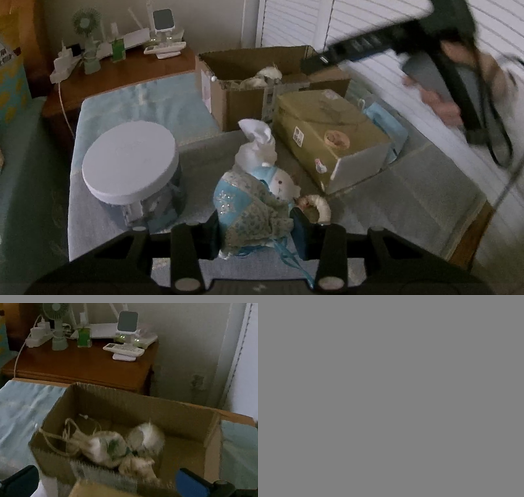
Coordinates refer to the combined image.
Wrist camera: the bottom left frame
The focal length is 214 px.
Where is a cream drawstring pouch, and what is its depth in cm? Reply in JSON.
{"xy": [104, 448], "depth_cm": 25.6}
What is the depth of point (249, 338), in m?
0.562
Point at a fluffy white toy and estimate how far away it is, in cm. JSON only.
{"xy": [148, 436], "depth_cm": 28.8}
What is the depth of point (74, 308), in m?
0.836
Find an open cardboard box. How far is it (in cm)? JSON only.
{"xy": [130, 406], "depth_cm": 31.4}
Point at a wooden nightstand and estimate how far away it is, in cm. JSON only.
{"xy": [87, 366], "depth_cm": 62.9}
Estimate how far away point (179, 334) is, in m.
0.783
